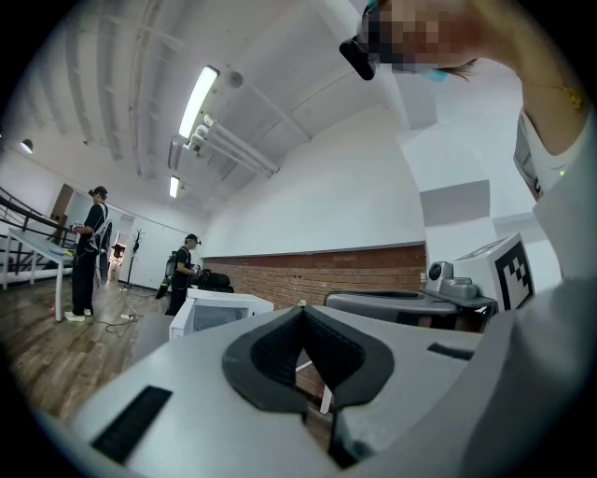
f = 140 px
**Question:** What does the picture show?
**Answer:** A fisheye view past a grey gripper with black jaws shows a white room with a brick lower wall, two people in dark clothes standing in the background, and another person leaning in close at the upper right.

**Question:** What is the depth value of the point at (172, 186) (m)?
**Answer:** 2.74 m.

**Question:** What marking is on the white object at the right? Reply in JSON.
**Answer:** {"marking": "black and white square marker pattern"}

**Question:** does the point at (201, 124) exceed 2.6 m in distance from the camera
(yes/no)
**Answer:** No.

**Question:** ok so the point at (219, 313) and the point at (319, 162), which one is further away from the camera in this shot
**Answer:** The point at (319, 162).

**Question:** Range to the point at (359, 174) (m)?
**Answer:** 1.14 m.

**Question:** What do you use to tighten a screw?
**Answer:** A screwdriver

